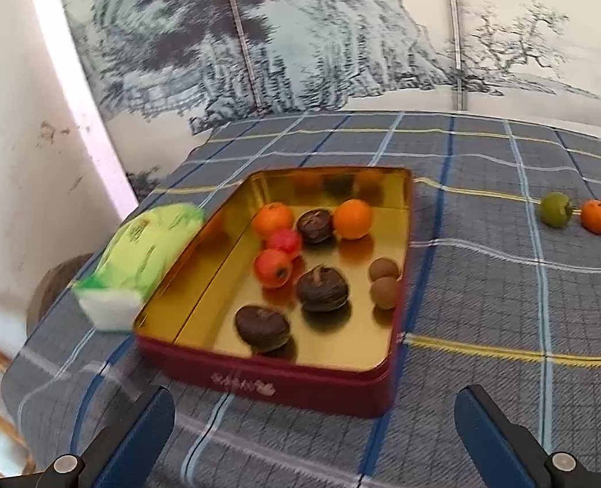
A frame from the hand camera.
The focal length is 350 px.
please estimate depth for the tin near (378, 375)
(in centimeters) The tin near (378, 375) sits about 16.5cm away.
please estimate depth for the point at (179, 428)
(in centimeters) The point at (179, 428) sits about 20.4cm away.
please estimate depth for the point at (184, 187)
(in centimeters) The point at (184, 187) sits about 53.9cm away.
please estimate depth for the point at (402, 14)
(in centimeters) The point at (402, 14) sits about 65.1cm away.
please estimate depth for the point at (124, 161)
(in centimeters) The point at (124, 161) sits about 99.5cm away.
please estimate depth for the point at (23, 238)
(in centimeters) The point at (23, 238) sits about 73.8cm away.
